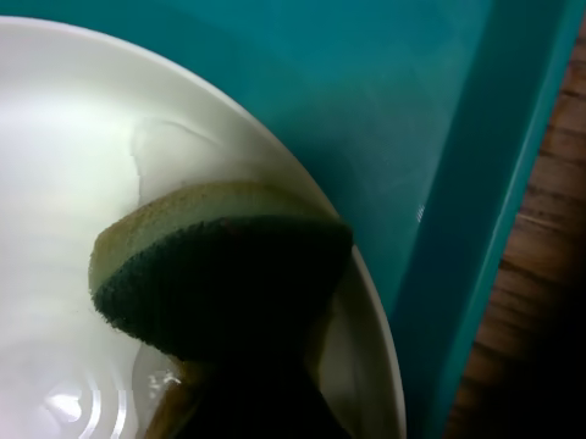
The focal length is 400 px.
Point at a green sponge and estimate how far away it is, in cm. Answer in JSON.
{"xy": [219, 264], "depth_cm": 8.7}
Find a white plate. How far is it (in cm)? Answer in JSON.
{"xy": [45, 126], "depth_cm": 10.2}
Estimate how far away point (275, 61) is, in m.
0.103
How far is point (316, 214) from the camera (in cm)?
8.6
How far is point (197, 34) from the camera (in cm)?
10.5
